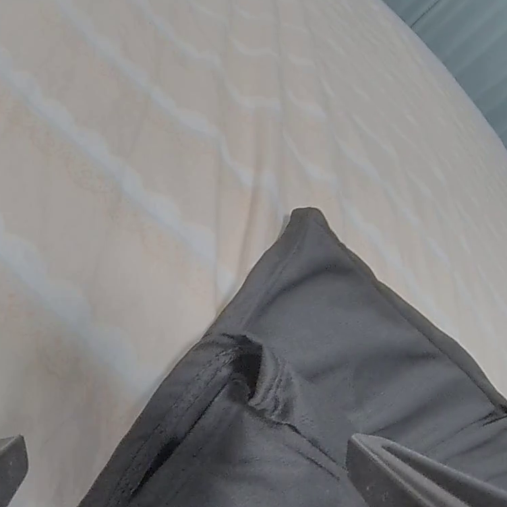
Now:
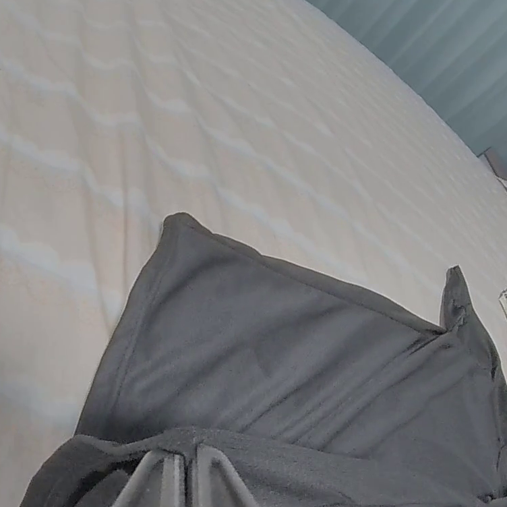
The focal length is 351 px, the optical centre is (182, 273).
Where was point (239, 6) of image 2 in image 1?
[372, 36]
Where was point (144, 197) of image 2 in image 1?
[276, 183]
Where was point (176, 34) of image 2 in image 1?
[315, 44]
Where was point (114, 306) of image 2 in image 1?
[224, 284]
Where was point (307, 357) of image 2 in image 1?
[398, 397]
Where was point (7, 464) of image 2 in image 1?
[70, 423]
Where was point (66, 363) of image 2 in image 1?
[165, 328]
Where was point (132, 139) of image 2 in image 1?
[269, 126]
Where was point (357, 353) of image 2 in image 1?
[440, 408]
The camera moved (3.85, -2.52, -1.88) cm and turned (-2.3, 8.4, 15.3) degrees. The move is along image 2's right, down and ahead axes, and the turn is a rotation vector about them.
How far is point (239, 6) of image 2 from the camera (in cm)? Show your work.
Match in image 1: (372, 36)
Lens distortion: too large to triangulate
Estimated depth ≈ 59.8 cm
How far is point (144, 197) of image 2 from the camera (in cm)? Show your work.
Match in image 1: (276, 183)
Lens distortion: small
Without the rotation = (276, 183) rotated by (2.3, -8.4, -15.3) degrees = (196, 155)
Parallax in x = 196 − 144 = 52 px
Pixels from centre = 196 − 182 = 14 px
Depth = (focal length × move right − pixels from centre × move ahead) / parallax = (351 × 3.85 − 14 × (-1.88)) / 52 = (1351.35 − (-26.32)) / 52 = 1377.67 / 52 = 26.5 cm
